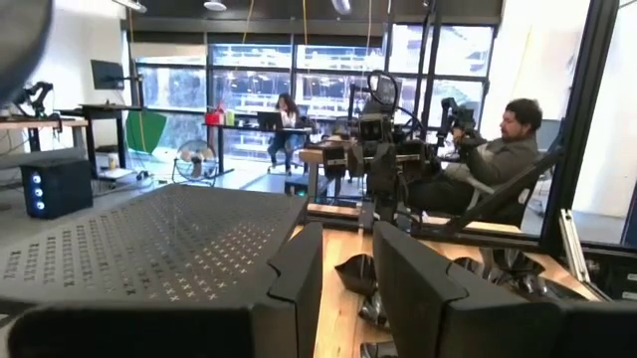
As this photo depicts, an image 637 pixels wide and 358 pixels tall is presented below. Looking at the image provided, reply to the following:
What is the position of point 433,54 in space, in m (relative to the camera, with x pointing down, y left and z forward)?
(-1.493, -1.314, 3.735)

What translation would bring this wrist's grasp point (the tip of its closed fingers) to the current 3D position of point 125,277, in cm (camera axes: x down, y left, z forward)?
(5.3, 15.7, 13.2)

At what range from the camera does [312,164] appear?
214.2 centimetres

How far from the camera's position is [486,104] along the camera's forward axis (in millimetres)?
3758

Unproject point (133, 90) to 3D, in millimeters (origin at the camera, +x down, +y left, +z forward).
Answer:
(-1141, 2329, 3992)

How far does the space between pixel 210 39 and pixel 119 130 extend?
63.99 inches

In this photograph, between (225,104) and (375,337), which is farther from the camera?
(225,104)

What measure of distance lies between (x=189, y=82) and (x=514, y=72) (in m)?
3.97

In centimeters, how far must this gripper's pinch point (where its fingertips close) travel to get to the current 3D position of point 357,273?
44.4

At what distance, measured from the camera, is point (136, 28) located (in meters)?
4.18

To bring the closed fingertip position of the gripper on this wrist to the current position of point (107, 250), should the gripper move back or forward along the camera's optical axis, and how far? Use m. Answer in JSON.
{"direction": "forward", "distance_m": 0.174}

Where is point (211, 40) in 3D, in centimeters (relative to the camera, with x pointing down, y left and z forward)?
(-185.0, 141.9, 417.3)

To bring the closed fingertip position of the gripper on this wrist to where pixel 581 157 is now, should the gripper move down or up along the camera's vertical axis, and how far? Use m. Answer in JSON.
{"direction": "up", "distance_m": 0.069}

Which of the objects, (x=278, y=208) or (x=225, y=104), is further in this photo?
(x=225, y=104)

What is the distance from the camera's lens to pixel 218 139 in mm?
4242

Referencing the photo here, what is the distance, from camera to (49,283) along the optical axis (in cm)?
22.8

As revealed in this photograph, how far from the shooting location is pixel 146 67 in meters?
4.27

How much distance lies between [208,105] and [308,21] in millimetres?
1693

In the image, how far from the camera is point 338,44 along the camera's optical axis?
4022 millimetres

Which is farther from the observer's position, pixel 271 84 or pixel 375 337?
pixel 271 84

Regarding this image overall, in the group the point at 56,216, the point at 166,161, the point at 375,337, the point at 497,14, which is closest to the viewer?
the point at 375,337

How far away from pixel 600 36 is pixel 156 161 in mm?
4564

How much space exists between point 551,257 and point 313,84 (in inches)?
148.45

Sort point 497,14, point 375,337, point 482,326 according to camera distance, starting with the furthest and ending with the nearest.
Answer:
1. point 497,14
2. point 375,337
3. point 482,326

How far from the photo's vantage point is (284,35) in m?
4.07

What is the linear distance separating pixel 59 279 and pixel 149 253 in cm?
6.5

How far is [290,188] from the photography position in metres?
2.80
